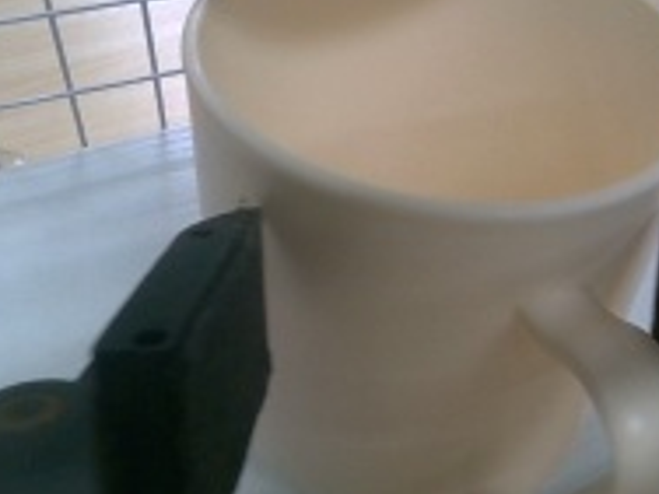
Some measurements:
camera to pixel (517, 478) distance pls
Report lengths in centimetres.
13.4 cm
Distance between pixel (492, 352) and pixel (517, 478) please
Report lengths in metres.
0.047 m
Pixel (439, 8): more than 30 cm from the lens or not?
no
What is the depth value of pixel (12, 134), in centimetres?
25.4 cm
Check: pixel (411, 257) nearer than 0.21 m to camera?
yes
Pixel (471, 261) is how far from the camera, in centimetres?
8.5 cm
